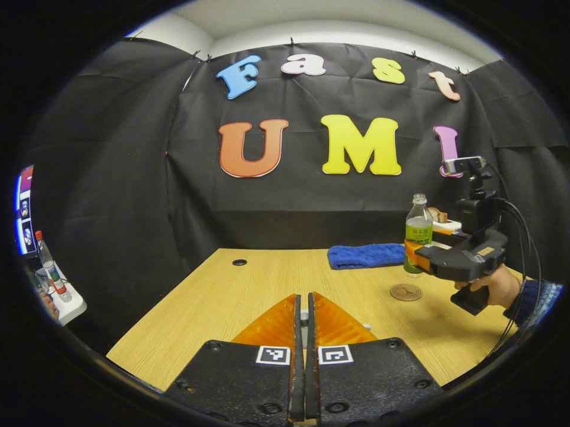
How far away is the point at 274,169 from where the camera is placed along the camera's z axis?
0.744 m

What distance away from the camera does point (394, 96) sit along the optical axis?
63.9 centimetres

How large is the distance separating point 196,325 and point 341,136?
85.1 centimetres

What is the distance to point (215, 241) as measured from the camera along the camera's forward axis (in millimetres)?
800

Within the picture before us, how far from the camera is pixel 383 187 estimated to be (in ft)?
2.267

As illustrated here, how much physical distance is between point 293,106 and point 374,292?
86.4 cm

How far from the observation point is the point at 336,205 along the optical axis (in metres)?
0.718

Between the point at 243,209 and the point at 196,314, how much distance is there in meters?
0.507

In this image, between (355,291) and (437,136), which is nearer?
(355,291)

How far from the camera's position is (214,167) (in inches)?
30.01

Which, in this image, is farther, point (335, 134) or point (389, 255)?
point (335, 134)

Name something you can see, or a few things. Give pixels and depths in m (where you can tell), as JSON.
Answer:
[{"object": "coaster", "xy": [405, 292], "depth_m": 0.368}, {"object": "bottle", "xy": [418, 234]}]

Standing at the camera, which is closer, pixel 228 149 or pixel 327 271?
pixel 327 271

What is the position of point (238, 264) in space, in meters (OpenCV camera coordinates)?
(-0.162, 0.201, 0.624)

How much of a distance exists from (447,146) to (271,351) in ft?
3.334

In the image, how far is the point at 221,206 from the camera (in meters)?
0.767

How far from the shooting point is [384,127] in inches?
26.20

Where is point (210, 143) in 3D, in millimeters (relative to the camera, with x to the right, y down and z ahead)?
(-342, -360, 759)
